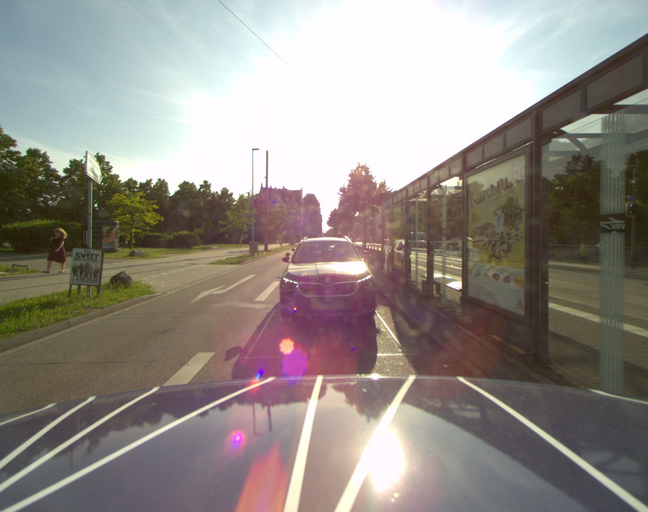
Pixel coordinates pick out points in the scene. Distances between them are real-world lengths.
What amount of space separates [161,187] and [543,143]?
5594 centimetres

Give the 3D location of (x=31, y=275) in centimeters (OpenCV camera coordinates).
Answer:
(-1114, 74, 1029)

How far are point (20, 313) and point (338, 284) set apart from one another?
6496 mm

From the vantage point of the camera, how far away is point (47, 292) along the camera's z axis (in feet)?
25.5

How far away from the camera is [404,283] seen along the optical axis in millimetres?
6882

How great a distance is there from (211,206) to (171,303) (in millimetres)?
54438

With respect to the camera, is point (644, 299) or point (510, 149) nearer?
point (510, 149)

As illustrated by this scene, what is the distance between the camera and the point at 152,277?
10.9 metres

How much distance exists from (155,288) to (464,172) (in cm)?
954

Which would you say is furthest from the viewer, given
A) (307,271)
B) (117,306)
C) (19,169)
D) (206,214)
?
(206,214)

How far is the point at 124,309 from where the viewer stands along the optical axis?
6386 millimetres

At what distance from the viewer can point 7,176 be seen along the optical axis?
2852cm

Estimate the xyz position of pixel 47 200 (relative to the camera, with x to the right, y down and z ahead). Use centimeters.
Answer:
(-4134, -828, 3976)

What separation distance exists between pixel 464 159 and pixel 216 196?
58.8 m

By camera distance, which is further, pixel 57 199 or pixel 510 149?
pixel 57 199

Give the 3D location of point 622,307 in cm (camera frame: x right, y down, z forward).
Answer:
(206, 35, 194)

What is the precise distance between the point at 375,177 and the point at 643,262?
12.9 m

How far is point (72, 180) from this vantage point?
40.4 meters

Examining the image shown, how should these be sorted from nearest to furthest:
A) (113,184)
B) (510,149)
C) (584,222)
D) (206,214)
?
(510,149) → (584,222) → (113,184) → (206,214)

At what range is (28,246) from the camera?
23042mm

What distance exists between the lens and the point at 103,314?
19.6 feet

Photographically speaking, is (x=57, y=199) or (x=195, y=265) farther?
(x=57, y=199)

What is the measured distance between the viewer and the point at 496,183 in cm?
323
